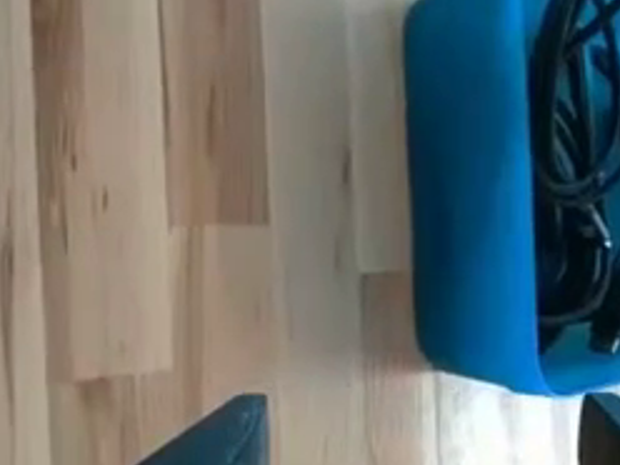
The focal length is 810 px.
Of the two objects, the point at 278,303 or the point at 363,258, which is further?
the point at 363,258

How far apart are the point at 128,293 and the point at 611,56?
10.35 inches

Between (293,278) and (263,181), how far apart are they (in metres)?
0.039

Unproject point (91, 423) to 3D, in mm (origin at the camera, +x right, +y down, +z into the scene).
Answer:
(-69, 61, 258)

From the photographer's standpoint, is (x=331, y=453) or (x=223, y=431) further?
(x=331, y=453)

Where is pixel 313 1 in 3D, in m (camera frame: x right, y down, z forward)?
(0.002, -0.092, 0.333)

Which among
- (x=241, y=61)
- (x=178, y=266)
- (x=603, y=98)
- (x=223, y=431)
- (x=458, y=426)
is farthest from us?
(x=603, y=98)

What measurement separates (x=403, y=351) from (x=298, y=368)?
59 mm

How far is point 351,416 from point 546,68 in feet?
0.531

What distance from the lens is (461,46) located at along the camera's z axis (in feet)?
1.099

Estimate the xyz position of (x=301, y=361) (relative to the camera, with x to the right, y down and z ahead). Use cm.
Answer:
(-0.3, 5.0, 31.5)

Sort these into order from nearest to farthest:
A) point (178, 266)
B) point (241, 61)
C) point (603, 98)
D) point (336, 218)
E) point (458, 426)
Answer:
point (178, 266) < point (241, 61) < point (336, 218) < point (458, 426) < point (603, 98)

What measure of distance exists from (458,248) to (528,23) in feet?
0.366

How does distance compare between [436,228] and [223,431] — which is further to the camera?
[436,228]

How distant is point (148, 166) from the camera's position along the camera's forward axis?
27.9 centimetres

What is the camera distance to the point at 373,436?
0.337 meters

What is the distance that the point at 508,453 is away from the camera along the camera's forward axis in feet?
1.299

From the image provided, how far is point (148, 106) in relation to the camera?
0.922ft

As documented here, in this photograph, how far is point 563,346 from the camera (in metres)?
0.394

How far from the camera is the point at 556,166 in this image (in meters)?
0.353

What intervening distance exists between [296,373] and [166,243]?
74 mm

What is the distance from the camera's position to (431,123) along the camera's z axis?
13.78 inches

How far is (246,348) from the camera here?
0.299 meters
